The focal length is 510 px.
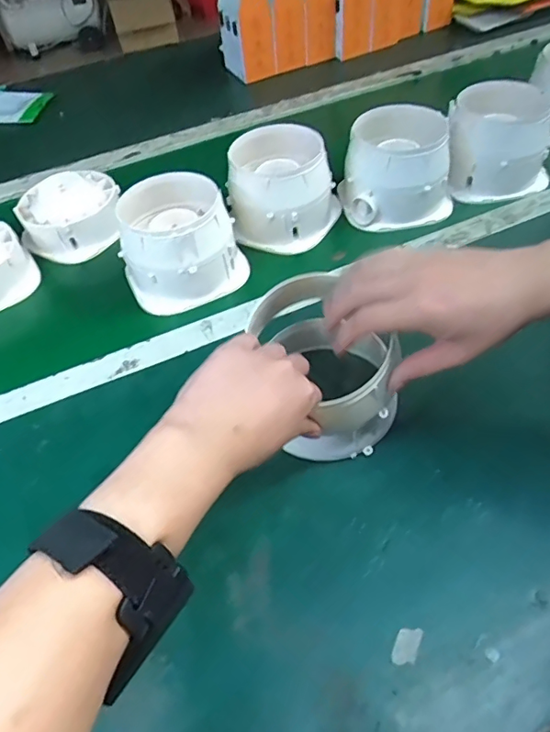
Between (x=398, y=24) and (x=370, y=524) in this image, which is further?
(x=398, y=24)

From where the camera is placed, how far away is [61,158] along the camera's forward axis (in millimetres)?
970

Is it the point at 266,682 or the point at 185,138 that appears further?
the point at 185,138

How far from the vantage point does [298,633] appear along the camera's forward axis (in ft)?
1.143

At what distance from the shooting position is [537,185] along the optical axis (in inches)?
26.68

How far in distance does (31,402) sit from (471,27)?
1.059 m

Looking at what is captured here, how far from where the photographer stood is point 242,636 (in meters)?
0.352

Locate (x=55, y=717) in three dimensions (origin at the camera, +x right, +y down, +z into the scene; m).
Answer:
(-0.076, 0.121, 0.177)

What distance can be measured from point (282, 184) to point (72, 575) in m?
0.479

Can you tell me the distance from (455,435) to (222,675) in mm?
260

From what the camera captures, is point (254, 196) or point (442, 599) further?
point (254, 196)

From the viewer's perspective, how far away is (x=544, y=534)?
1.252 feet

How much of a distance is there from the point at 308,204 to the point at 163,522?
1.492 feet

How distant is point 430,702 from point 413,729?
1.8 centimetres

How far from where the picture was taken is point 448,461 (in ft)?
1.398

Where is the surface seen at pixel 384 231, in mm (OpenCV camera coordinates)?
(134, -165, 621)

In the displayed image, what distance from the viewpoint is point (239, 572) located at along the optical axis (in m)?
0.374

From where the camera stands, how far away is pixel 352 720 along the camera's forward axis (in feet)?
1.039

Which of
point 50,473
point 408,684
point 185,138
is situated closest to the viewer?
point 408,684

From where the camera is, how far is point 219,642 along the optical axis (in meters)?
0.351

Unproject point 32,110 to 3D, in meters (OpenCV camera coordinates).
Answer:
(-0.438, -0.462, 0.919)

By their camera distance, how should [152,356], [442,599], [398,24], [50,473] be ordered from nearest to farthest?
[442,599] < [50,473] < [152,356] < [398,24]

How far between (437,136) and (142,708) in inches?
25.45
